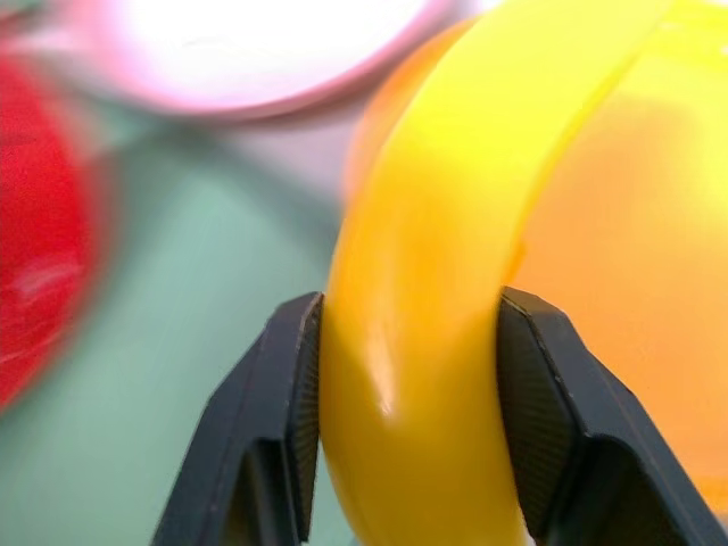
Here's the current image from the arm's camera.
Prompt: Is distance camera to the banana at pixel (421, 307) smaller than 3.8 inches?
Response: Yes.

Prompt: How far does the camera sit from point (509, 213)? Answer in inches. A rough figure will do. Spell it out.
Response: Three inches.

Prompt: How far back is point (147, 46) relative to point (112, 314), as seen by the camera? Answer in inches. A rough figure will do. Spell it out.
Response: Two inches.

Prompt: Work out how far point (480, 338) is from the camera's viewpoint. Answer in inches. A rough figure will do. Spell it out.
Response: Three inches.

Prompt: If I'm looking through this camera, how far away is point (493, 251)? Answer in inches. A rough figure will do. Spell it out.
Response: Three inches.

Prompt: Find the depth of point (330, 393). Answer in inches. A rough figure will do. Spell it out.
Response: Three inches.

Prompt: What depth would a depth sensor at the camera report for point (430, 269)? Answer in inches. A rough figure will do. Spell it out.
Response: Three inches.

